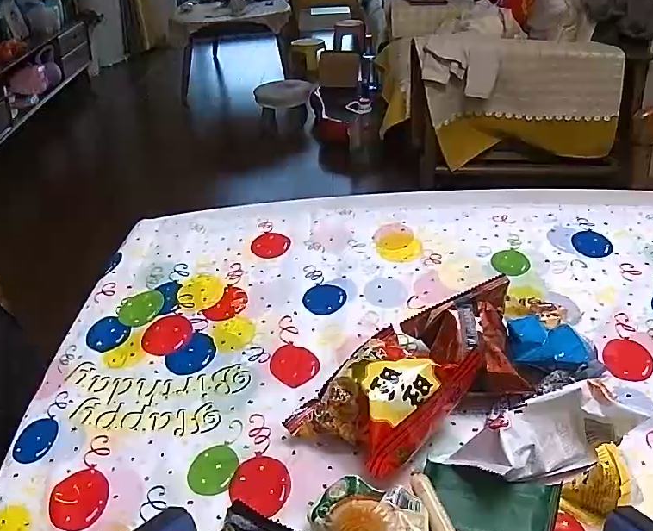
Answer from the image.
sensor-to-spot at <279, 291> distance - 56.3 cm.
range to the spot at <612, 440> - 36.8 cm.
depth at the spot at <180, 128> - 304.8 cm.
